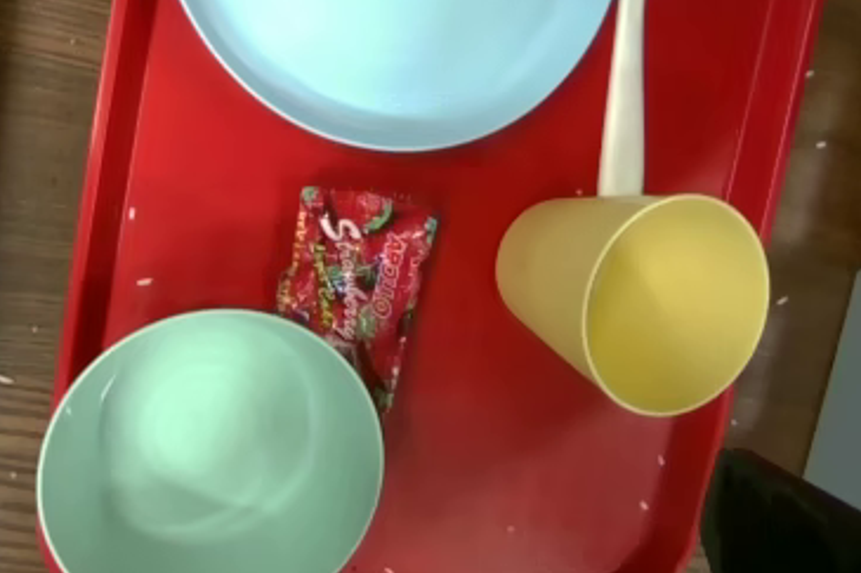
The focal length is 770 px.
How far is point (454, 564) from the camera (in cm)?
34.7
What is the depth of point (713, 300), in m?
0.282
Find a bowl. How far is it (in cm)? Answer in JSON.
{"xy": [213, 449], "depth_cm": 30.8}
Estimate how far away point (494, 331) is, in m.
0.336
